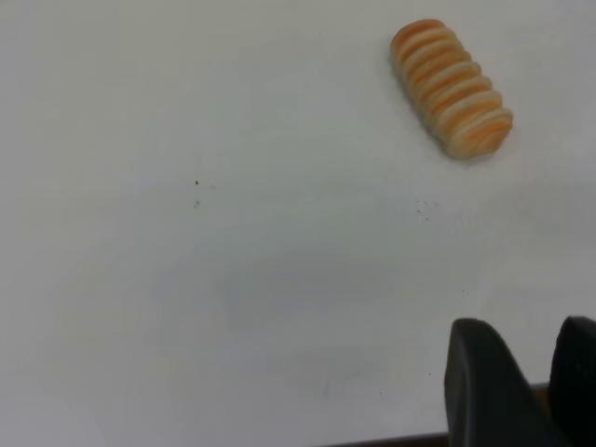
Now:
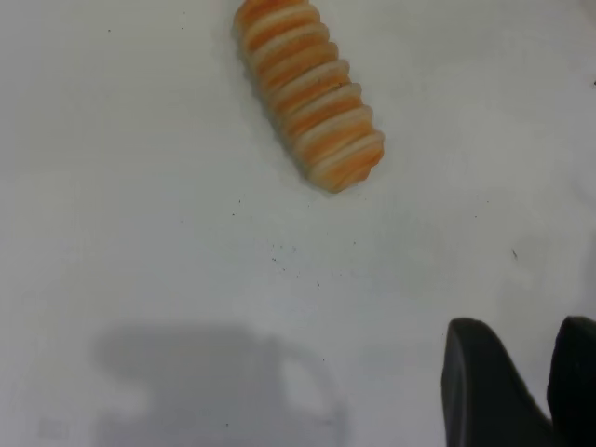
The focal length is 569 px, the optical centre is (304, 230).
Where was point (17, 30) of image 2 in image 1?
[238, 62]
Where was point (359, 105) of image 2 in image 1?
[489, 89]
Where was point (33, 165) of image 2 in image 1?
[243, 143]
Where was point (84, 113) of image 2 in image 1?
[279, 111]
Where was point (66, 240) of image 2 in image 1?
[261, 192]
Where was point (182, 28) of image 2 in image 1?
[351, 58]
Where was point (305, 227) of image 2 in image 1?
[445, 190]
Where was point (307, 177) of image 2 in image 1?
[447, 150]
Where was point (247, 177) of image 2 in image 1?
[397, 153]
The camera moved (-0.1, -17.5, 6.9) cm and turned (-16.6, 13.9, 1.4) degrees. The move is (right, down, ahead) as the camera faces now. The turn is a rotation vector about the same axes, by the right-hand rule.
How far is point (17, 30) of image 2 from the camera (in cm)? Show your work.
Same point in image 1: (238, 62)
Lens distortion: small
Corrected for the turn = (238, 62) rotated by (16.6, -13.9, -1.4) degrees = (61, -157)
Shift in y = -157 - 30 = -187 px
Pixels from centre = -157 - 230 = -387 px
Depth = (focal length · move down - pixels from centre · move ahead) / shift = (569 · (-17.5) - (-387) · 6.9) / (-187) = (-9957.5 - (-2670.3)) / (-187) = -7287.2 / (-187) = 39.0 cm
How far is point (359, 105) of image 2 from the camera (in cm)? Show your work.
Same point in image 1: (489, 89)
Lens distortion: small
Corrected for the turn = (489, 89) rotated by (16.6, -13.9, -1.4) degrees = (351, -97)
Shift in y = -97 - 105 = -202 px
Pixels from centre = -97 - 230 = -327 px
Depth = (focal length · move down - pixels from centre · move ahead) / shift = (569 · (-17.5) - (-327) · 6.9) / (-202) = (-9957.5 - (-2256.3)) / (-202) = -7701.2 / (-202) = 38.1 cm
